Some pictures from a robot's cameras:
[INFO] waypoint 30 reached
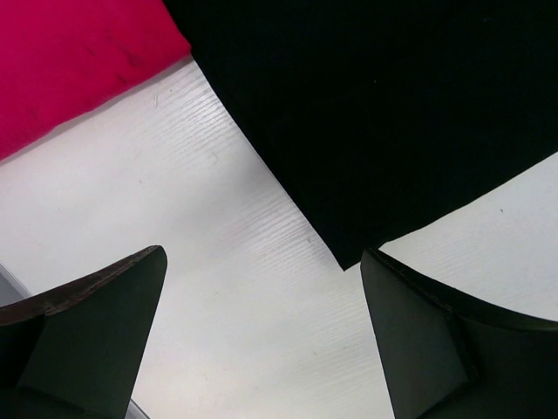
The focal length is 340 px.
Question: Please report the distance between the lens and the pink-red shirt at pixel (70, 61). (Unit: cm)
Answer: Roughly 18.8 cm.

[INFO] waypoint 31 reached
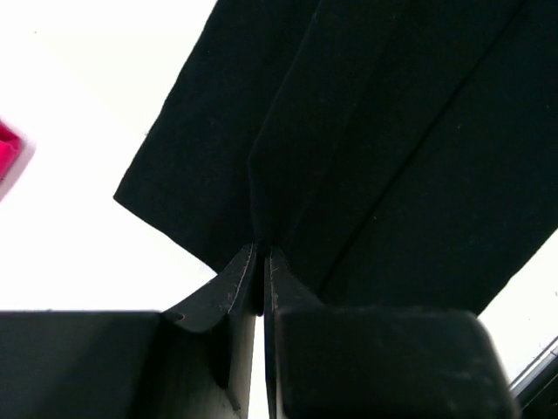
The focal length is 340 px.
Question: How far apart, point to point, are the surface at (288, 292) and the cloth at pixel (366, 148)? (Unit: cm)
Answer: Roughly 14.6 cm.

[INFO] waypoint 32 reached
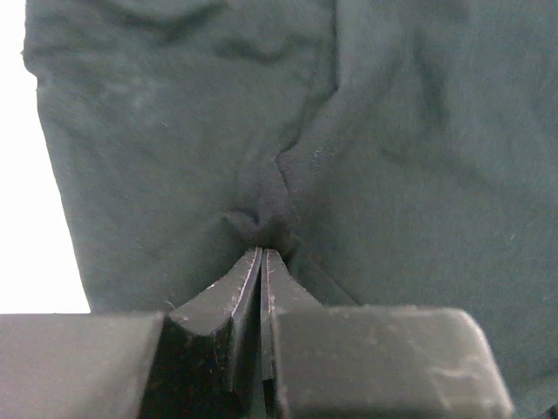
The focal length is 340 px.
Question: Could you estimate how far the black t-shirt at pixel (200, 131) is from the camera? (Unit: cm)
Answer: Roughly 14.6 cm.

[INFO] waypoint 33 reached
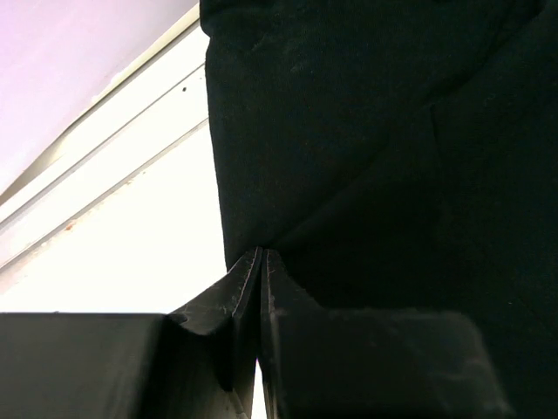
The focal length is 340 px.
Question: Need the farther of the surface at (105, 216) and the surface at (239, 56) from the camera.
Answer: The surface at (105, 216).

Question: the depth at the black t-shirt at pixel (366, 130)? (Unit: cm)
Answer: Roughly 13.6 cm.

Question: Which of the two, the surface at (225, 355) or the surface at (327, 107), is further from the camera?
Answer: The surface at (327, 107).

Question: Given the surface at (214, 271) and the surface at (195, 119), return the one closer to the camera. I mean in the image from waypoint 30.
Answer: The surface at (195, 119).

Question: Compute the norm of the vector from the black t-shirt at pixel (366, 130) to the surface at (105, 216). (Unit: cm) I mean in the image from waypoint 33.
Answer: Roughly 14.0 cm.

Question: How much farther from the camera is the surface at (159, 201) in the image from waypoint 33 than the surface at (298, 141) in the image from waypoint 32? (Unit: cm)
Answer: 2.6 cm.

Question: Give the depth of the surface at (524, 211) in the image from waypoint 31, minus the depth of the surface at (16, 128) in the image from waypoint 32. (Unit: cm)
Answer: 7.0 cm.

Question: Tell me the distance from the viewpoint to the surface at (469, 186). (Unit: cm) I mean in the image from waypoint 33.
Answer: Roughly 13.1 cm.

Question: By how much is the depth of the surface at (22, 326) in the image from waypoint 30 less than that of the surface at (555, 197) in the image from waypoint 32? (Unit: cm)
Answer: 7.5 cm.

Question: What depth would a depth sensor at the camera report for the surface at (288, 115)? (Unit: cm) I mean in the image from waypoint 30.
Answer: Roughly 21.5 cm.

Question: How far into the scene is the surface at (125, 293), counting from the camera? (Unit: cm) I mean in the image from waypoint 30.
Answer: Roughly 11.1 cm.

